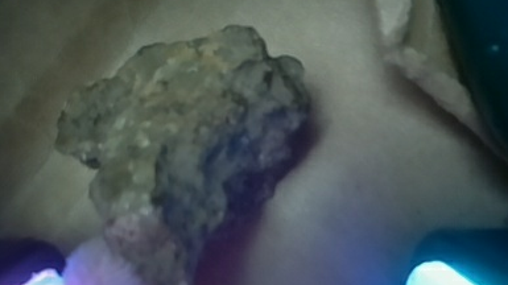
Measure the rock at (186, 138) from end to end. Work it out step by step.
True size ≈ 3.0 cm
Edge pixels: (103, 216), (273, 58)
Size in pixels = √((273 − 103)² + (216 − 58)²) = 232 px
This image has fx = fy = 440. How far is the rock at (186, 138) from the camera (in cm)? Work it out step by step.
Distance = focal length × true size / size in pixels = 440 × 3.0 / 232 = 5.7 cm
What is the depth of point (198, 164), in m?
0.06
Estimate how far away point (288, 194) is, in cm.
7.8
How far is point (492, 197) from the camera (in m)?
0.07
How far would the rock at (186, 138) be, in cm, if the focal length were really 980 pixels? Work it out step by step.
Distance = focal length × true size / size in pixels = 980 × 3.0 / 232 = 12.7 cm
